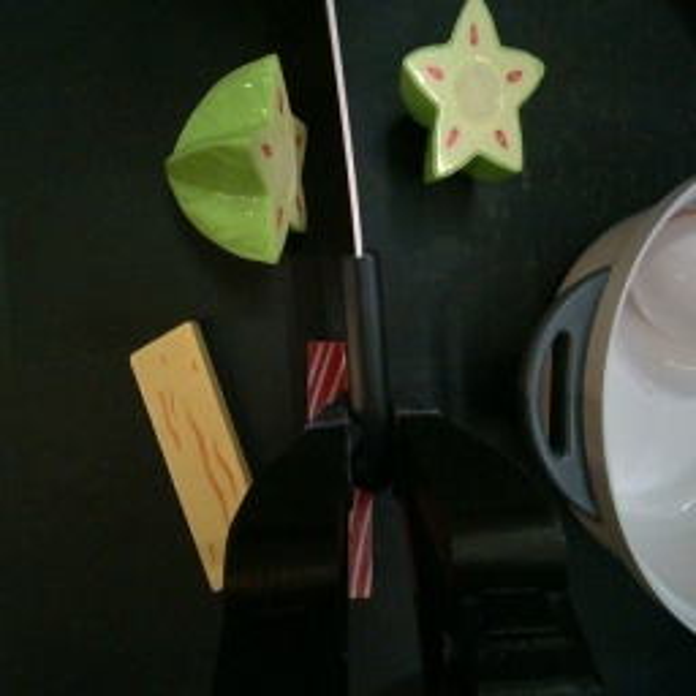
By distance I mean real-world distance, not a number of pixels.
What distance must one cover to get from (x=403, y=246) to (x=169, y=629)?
157 millimetres

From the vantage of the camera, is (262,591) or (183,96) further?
(183,96)

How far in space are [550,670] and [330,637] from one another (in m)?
0.033

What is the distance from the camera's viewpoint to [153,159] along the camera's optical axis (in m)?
0.181

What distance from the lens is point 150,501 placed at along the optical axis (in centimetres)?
17.7

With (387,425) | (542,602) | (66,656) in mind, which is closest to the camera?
(542,602)

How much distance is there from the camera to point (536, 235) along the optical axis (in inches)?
7.65

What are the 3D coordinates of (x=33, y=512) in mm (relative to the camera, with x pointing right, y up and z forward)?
(-130, -51, 173)

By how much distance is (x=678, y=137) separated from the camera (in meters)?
0.201

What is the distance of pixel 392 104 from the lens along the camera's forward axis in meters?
0.189

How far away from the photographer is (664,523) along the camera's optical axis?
186 mm

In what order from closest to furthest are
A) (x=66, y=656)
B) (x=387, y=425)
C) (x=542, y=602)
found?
(x=542, y=602)
(x=387, y=425)
(x=66, y=656)

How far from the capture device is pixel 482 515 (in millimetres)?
72

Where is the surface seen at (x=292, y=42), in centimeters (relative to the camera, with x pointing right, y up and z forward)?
(-2.5, 9.9, 18.4)

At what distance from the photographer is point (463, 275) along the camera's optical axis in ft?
0.627

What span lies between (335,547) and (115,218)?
0.159 metres

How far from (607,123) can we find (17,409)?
0.907ft

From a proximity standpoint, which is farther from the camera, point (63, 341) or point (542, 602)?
point (63, 341)

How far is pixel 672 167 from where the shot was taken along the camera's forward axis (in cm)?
20.0

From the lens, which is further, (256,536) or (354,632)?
(354,632)

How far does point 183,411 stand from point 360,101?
12.2cm

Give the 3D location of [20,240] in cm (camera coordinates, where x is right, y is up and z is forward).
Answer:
(-13.7, 3.3, 17.5)

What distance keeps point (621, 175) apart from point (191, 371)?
0.202 metres
